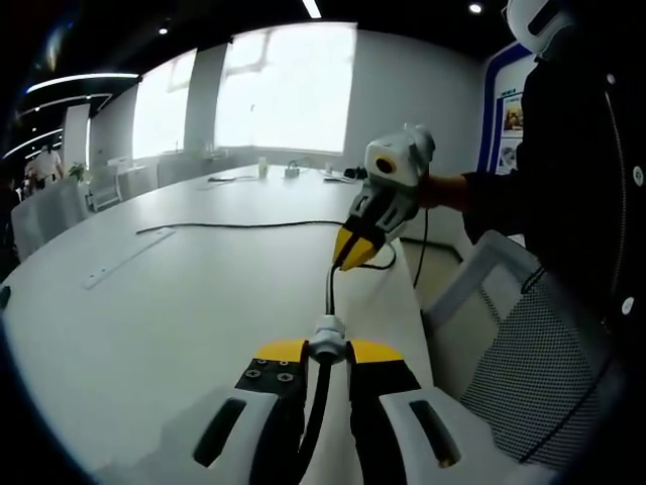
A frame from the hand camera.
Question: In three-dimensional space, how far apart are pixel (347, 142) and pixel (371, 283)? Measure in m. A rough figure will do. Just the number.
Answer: 2.1

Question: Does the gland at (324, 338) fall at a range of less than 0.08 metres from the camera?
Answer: nope

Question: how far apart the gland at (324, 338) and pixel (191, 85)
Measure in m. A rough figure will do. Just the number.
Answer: 3.7

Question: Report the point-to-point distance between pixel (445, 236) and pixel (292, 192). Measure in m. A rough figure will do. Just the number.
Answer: 2.2

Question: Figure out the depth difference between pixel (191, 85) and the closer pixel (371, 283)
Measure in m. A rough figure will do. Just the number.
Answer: 1.6

